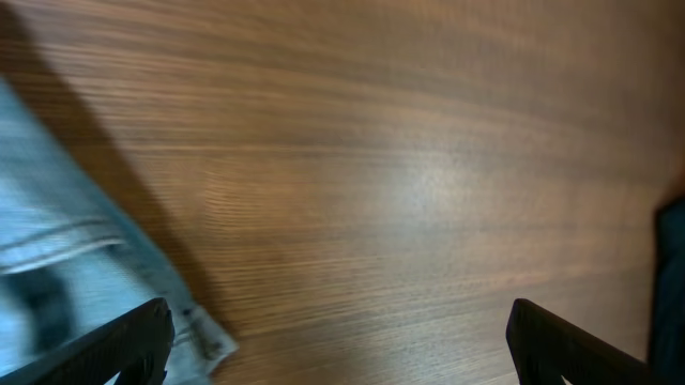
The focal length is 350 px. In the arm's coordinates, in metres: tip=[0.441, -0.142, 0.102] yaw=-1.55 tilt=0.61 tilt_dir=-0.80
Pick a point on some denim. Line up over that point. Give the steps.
Denim: at (67, 231)
Spot straight below the gripper: (249, 240)
Error right in the image ≈ -0.083 m
Error up in the image ≈ 0.012 m
Image right, in the arm's axes = (cos(yaw), sin(yaw)) = (cos(-1.55), sin(-1.55)) = (0.021, -1.000)
Image up, in the arm's axes = (-sin(yaw), cos(yaw)) = (1.000, 0.021)
Move = error right · image right + error up · image up = -0.083 · (0.021, -1.000) + 0.012 · (1.000, 0.021) = (0.010, 0.083) m
New position = tip + move = (0.441, -0.142) + (0.010, 0.083) = (0.451, -0.059) m
Length of the move = √(0.010² + 0.083²) = 0.084 m
Lined up already (within 0.02 m)? 0.084 ≥ 0.02, so no
